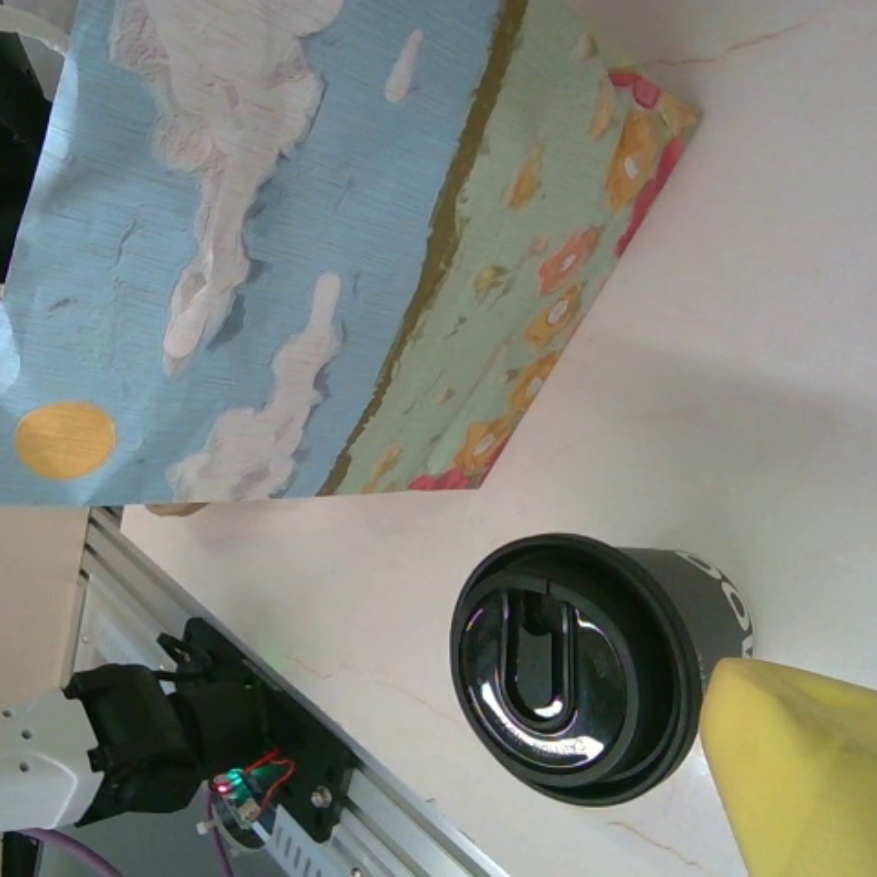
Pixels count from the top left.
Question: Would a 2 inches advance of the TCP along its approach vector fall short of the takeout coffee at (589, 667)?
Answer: Yes

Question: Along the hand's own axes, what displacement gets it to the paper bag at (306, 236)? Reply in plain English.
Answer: Travel 0.5 inches to the left, 1.1 inches up and 6.2 inches forward.

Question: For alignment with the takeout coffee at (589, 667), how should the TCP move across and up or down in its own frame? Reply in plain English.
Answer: Aligning the claw with the takeout coffee at (589, 667) in gripper coordinates takes 3.0 inches to the right and 3.5 inches down.

